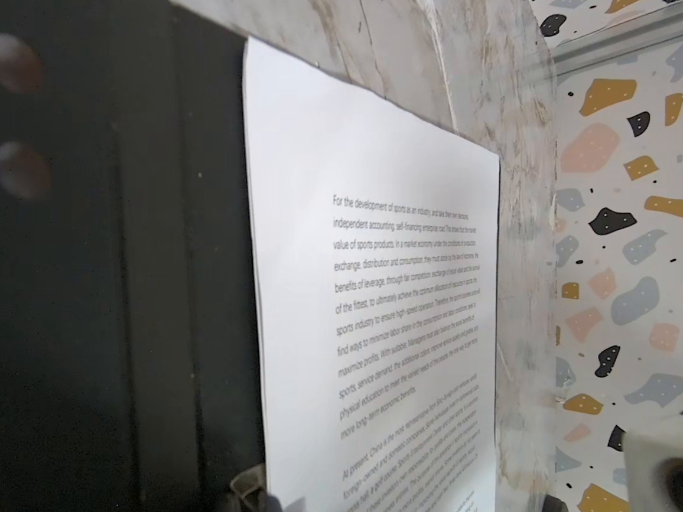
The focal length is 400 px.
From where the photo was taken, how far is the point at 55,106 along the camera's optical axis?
0.06 meters

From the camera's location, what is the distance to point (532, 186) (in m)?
0.44

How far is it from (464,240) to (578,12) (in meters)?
0.43

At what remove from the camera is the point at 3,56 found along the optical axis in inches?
2.14

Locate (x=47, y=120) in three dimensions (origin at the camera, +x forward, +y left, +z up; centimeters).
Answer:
(5.9, 4.9, 2.1)

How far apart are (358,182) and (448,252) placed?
9.3 centimetres

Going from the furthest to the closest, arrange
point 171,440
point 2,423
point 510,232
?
point 510,232
point 171,440
point 2,423

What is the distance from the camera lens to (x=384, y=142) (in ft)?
0.54

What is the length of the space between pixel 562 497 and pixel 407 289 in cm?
60.3

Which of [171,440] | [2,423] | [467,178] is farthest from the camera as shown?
[467,178]

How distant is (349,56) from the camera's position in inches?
5.96

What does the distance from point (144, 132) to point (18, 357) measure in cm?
4.5

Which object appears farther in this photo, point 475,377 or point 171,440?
point 475,377

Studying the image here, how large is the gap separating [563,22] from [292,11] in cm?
54.1

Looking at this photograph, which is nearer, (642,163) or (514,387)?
(514,387)

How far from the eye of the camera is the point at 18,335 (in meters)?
0.05

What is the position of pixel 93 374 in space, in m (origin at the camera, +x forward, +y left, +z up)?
(0.062, 0.044, -0.020)

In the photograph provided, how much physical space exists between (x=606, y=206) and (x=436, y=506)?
52.6cm

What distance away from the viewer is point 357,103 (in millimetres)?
148

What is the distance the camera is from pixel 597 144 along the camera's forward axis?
61.5cm

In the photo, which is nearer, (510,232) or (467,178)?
(467,178)

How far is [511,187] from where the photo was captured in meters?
0.37

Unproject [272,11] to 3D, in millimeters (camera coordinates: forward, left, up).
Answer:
(116, 21, 63)
